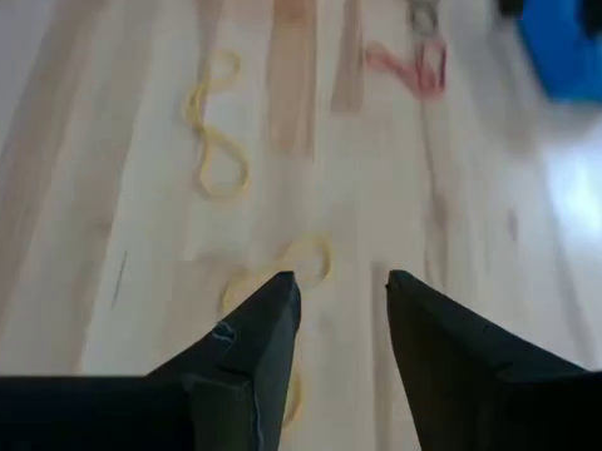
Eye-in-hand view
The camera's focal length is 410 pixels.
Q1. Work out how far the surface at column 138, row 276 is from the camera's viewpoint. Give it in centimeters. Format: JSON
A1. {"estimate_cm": 26}

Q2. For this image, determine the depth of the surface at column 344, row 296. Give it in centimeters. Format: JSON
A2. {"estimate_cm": 28}

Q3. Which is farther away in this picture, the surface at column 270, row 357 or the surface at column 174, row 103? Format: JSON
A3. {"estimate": "surface at column 174, row 103"}

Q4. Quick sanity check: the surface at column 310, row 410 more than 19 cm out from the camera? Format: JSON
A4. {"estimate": true}

